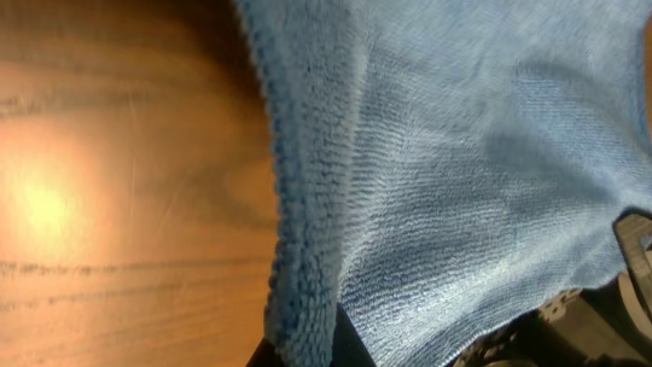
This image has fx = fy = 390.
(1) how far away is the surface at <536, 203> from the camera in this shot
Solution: 22.6 cm
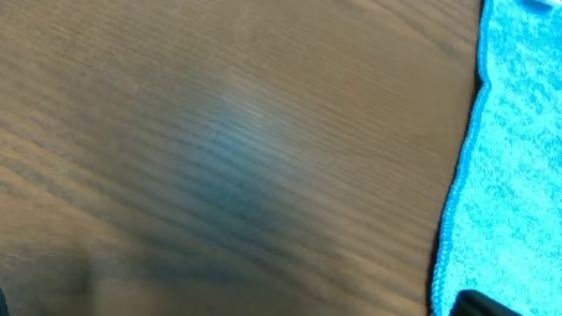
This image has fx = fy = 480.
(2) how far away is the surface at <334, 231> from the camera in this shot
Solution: 22.1 cm
